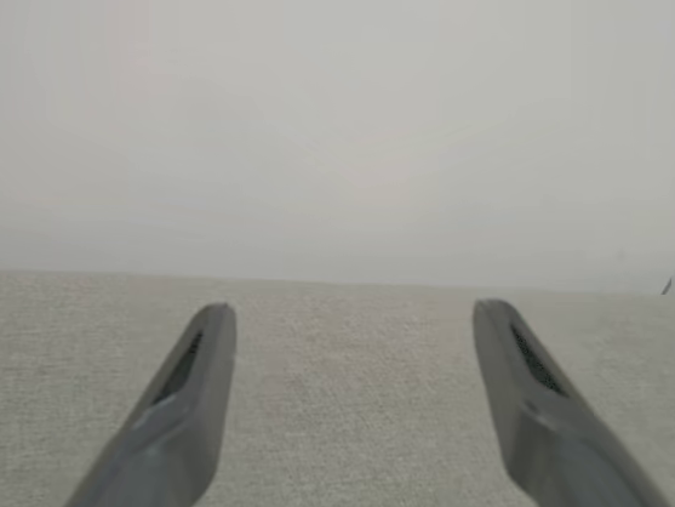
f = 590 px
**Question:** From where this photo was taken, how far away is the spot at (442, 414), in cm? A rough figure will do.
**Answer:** ~26 cm

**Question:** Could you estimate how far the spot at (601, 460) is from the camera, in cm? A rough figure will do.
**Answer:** ~7 cm

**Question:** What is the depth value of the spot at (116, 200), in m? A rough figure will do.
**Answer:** ~0.44 m

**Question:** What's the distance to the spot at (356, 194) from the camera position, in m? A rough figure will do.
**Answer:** ~0.51 m

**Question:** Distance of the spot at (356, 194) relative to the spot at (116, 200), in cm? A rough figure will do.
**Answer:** ~19 cm

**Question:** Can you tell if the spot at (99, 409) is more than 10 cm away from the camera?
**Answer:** yes

